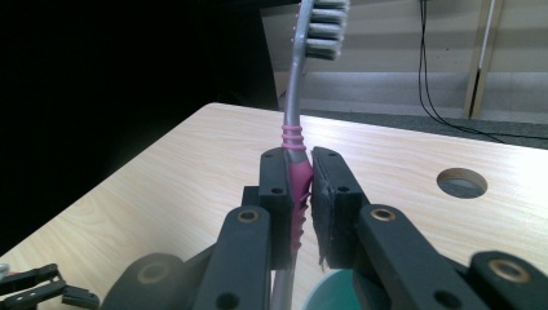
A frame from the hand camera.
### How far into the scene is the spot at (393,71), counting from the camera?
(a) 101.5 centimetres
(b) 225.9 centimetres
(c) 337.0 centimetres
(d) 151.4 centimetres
d

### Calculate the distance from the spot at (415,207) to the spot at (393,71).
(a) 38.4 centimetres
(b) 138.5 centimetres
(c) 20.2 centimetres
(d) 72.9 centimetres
b

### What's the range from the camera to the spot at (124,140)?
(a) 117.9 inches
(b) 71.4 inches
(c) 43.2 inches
c

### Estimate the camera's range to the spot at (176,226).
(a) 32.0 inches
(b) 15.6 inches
b

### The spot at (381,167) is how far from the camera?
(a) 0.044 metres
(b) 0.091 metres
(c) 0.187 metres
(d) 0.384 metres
d

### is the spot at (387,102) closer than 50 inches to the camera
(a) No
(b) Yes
a

